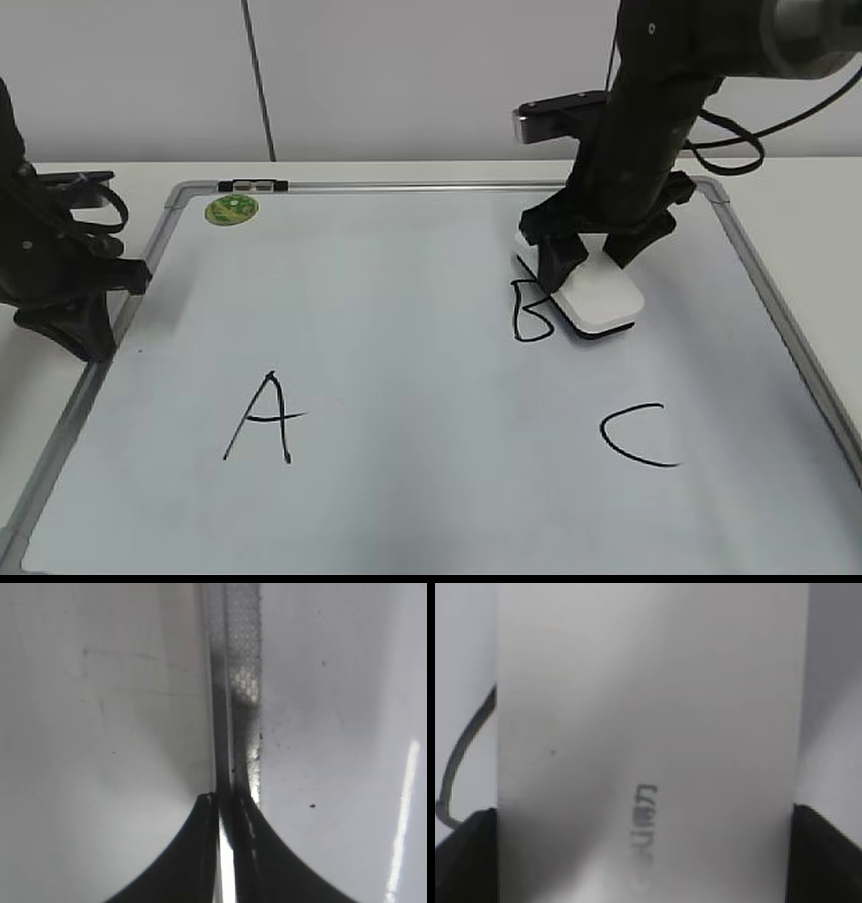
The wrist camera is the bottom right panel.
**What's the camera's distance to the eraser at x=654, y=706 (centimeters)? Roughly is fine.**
~11 cm

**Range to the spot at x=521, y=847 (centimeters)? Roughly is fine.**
~11 cm

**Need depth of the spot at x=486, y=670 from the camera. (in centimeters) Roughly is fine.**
~16 cm

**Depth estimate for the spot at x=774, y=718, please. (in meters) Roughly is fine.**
~0.11 m

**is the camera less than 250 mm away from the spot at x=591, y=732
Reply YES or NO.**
YES

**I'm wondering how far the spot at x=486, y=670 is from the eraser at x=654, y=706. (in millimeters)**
~74 mm

